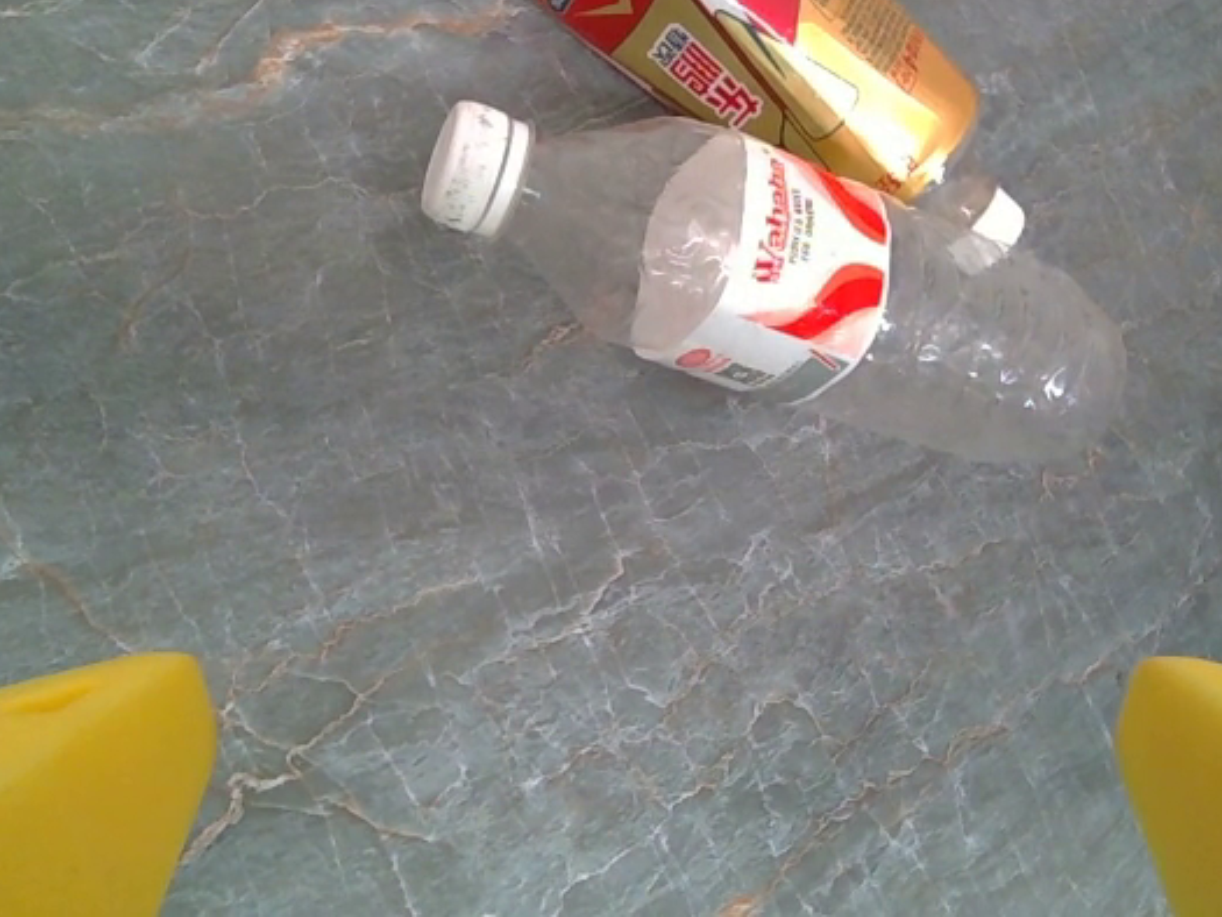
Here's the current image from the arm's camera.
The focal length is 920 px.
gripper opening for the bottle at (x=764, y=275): 2.6 in
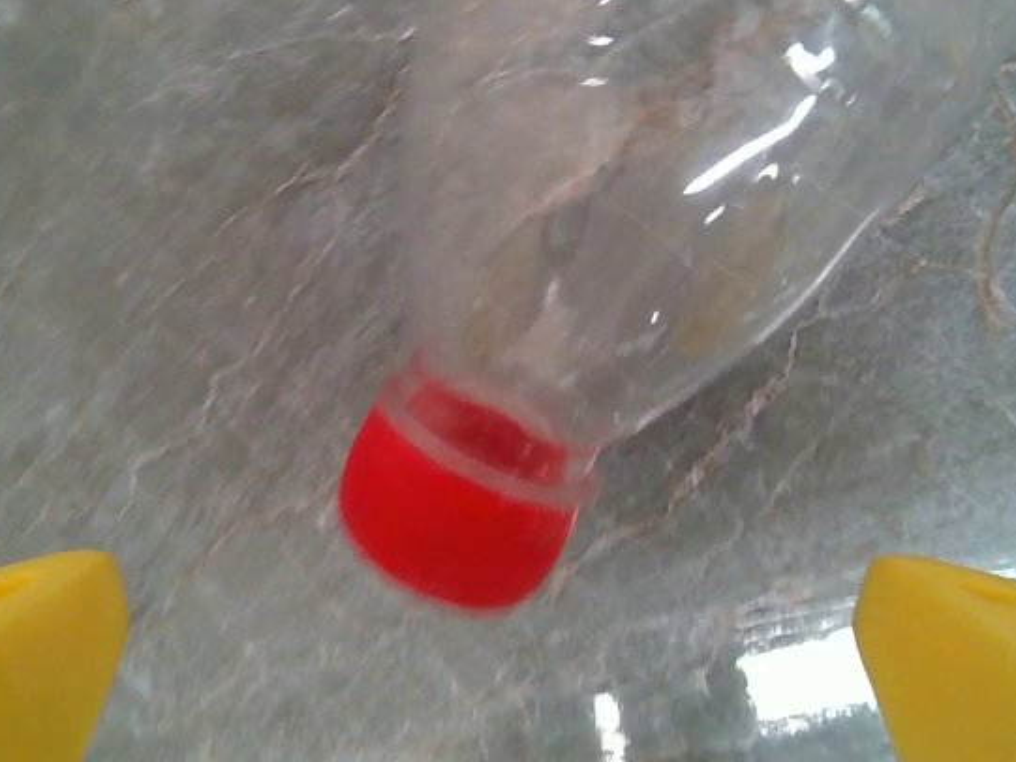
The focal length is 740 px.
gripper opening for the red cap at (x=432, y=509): 1.2 in
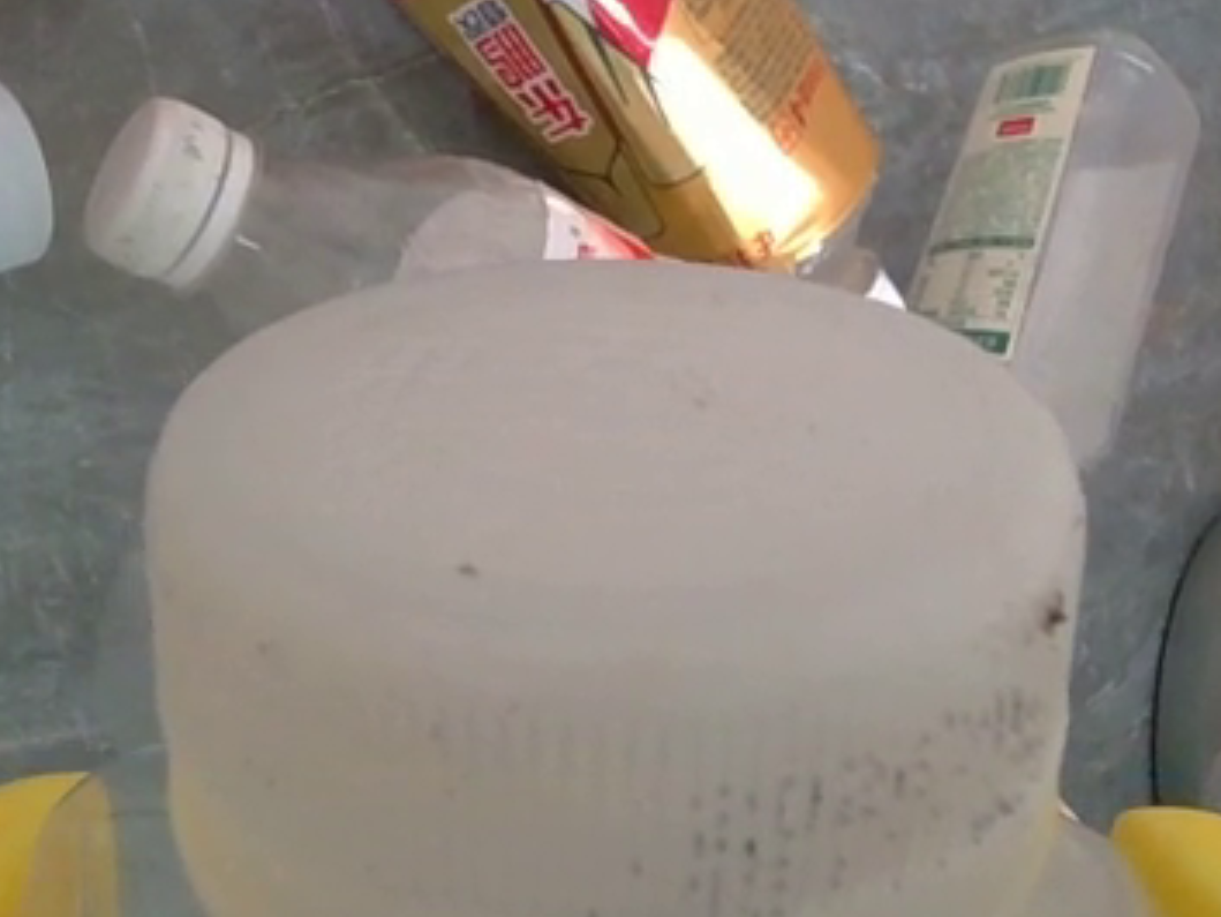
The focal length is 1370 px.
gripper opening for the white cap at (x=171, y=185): 1.0 in
